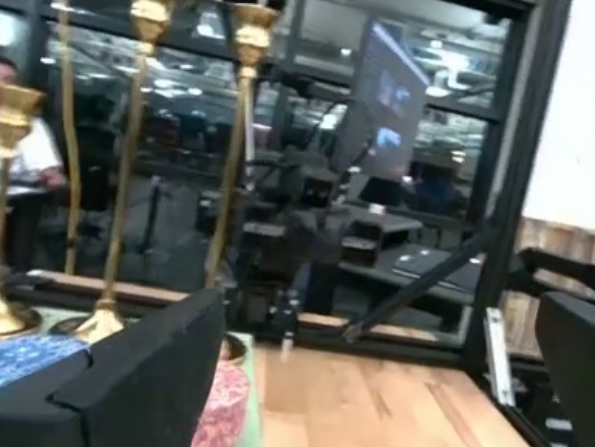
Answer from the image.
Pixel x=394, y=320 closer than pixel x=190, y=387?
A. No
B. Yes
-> A
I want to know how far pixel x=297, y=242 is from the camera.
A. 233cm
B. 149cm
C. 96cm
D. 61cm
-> D
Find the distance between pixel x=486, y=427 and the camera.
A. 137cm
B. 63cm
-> B
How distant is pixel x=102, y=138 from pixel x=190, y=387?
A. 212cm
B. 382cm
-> B
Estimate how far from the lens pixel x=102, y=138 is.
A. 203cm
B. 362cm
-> B
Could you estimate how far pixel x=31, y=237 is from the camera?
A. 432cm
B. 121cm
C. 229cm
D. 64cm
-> C
